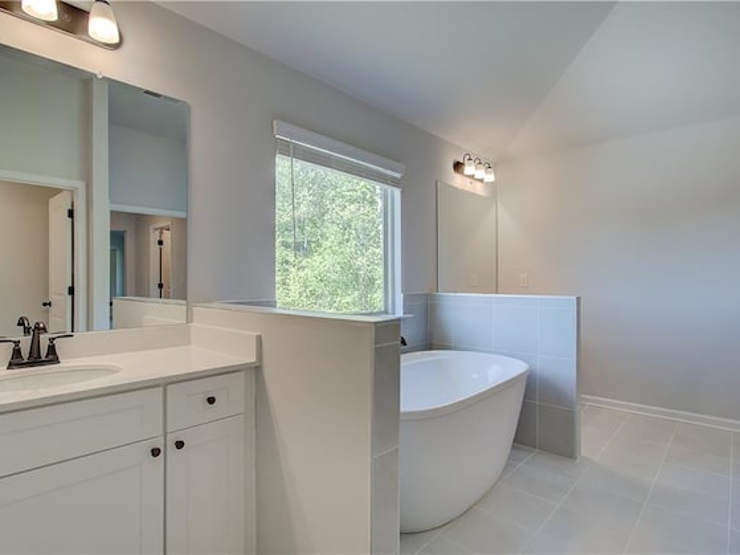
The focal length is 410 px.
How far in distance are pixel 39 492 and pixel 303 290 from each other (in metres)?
1.53

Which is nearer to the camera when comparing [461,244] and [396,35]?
[396,35]

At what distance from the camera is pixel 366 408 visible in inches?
47.3

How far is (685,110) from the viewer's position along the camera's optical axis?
120 inches

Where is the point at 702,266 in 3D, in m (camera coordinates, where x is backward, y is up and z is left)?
(-3.15, 0.08, -2.49)

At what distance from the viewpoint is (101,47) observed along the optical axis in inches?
62.7

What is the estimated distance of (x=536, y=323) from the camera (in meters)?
2.72

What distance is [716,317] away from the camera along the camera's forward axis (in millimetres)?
3098

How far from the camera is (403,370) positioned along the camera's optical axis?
2555 mm

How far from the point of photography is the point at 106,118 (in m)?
1.64

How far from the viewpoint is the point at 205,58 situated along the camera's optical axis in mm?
1906

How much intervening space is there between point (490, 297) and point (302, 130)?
1.71 meters

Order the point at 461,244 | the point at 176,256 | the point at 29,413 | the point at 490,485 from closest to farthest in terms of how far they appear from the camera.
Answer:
the point at 29,413 < the point at 176,256 < the point at 490,485 < the point at 461,244

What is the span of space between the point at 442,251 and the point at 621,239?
1.48 meters

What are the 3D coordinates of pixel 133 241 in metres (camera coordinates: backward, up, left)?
(-1.72, 0.15, 1.02)

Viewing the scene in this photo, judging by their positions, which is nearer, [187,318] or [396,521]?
[396,521]

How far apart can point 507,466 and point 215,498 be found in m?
1.74

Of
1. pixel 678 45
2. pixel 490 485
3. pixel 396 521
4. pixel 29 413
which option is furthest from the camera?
pixel 678 45

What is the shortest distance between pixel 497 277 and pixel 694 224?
1.58 m

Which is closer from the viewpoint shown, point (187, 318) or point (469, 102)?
point (187, 318)

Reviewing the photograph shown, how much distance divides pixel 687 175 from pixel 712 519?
95.3 inches

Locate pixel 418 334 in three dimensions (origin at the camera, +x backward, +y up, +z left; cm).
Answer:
(-316, -44, -37)

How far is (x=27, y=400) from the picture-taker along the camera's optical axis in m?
1.04
